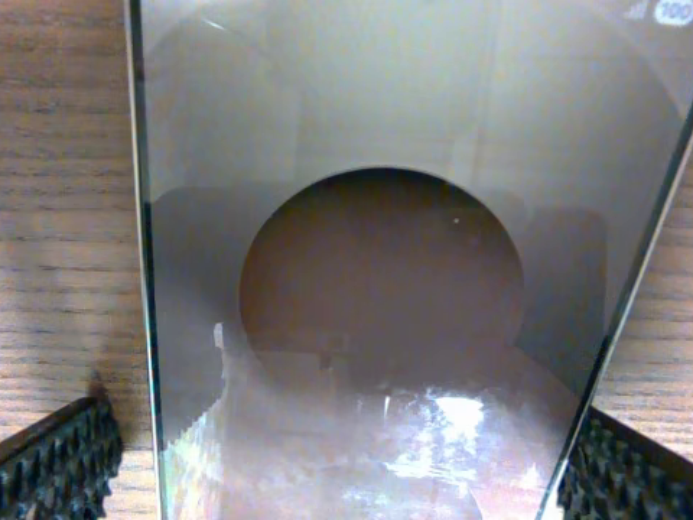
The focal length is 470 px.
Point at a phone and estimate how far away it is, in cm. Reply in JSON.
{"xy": [412, 153], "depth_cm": 7.1}
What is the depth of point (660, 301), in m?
0.08
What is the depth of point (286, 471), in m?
0.10
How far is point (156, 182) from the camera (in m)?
0.07
